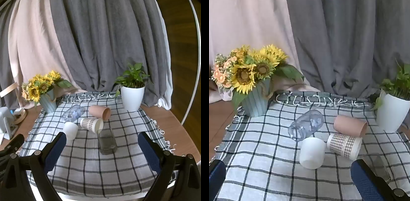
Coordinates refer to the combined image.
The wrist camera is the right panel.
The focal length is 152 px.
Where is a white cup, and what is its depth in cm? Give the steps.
Pixel: (312, 153)
Opposite edges: (311, 169), (313, 137)
Apparent size = √((313 − 311)² + (169 − 137)²) = 32 px
Actual size ≈ 8.3 cm
Depth = focal length × actual size / apparent size = 152 × 8.3 / 32 = 39.4 cm
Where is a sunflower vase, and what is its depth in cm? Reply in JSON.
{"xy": [255, 101], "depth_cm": 55.0}
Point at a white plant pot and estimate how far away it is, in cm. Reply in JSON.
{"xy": [392, 109], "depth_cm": 44.9}
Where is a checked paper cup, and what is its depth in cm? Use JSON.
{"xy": [343, 146], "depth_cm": 38.8}
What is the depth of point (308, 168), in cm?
37.5
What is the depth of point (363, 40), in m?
0.462
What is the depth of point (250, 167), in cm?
38.6
